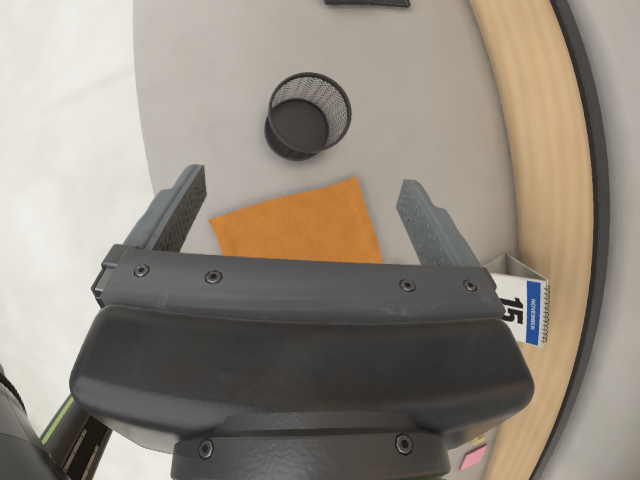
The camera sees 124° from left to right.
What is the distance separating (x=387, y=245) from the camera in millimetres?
412

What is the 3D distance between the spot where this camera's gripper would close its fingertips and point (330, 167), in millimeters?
225

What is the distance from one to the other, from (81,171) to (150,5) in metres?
1.106

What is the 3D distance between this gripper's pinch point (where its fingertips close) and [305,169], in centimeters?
21.6

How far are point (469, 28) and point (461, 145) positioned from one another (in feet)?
0.775

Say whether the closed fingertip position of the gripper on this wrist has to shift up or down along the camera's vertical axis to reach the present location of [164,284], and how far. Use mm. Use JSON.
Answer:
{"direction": "down", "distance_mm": 42}

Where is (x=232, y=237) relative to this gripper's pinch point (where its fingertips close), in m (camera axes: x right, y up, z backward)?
(-0.101, -0.027, -0.197)

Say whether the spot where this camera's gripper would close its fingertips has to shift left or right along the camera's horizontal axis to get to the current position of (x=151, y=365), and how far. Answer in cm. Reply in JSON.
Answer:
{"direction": "left", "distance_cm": 2.5}

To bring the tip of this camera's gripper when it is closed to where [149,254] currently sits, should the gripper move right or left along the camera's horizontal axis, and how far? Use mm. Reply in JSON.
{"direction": "left", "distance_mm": 39}

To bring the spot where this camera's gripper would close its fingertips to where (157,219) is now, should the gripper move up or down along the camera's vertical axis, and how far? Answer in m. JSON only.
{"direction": "down", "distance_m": 0.022}

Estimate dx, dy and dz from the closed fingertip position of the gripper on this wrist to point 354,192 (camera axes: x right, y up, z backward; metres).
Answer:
(0.054, 0.032, -0.222)

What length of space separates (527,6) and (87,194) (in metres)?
1.569

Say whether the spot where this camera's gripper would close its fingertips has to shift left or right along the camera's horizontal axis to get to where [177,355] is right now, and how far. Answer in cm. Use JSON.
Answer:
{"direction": "left", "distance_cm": 2.0}

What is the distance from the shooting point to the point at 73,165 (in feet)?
3.225

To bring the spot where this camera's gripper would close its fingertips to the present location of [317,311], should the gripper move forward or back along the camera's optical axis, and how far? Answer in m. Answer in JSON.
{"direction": "back", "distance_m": 0.095}

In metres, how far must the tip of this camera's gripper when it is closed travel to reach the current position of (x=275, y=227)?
0.213

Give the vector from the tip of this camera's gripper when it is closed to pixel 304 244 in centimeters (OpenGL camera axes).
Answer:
(-1.1, -3.6, -21.9)

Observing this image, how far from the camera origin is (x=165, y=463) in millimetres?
1319

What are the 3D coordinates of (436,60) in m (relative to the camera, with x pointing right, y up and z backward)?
(0.185, 0.285, -0.383)

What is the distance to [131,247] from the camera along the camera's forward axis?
3.42 inches
